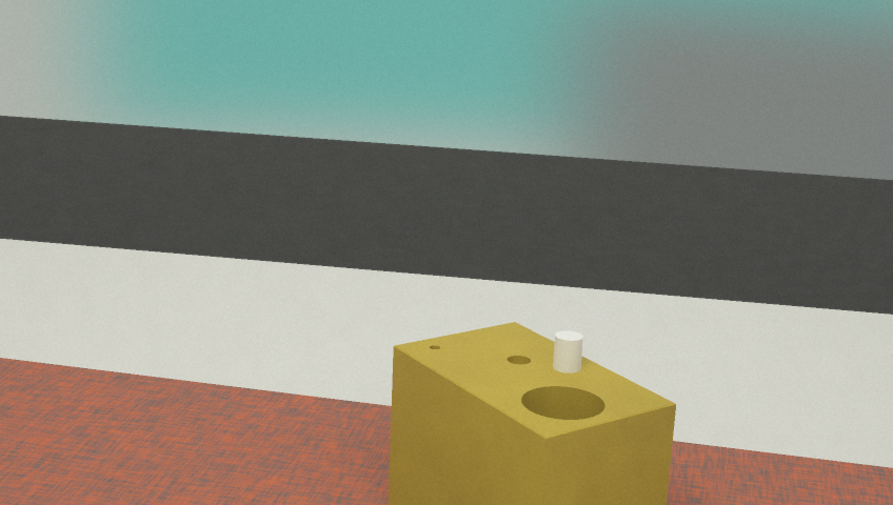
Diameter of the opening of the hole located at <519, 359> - 0.4 inches
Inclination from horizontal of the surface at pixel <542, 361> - 0 deg
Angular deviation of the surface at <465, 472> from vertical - 0 deg
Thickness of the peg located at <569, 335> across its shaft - 0.4 inches
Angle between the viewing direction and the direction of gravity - 73 deg
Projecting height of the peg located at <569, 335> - 0.5 inches
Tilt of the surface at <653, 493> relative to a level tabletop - 90 deg
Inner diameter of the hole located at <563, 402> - 1.2 inches
